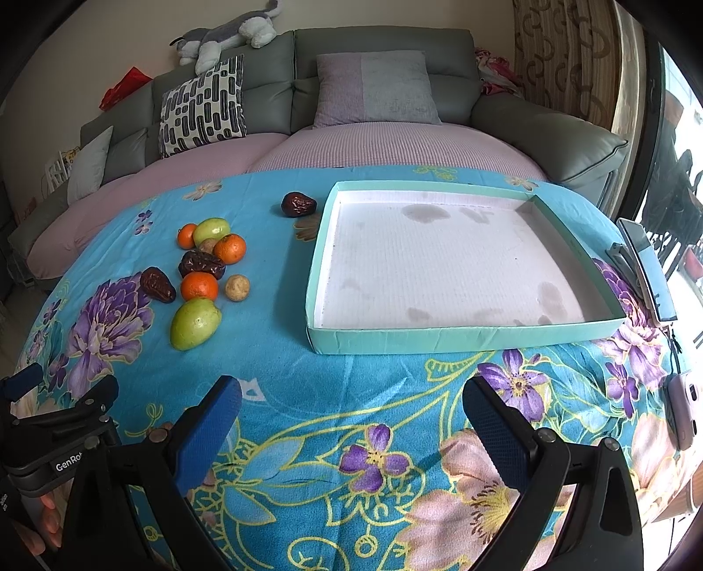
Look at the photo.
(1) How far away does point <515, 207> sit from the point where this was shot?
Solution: 31.8 centimeters.
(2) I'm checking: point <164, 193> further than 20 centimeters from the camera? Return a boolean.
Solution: True
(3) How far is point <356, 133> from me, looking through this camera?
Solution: 58.3 centimeters.
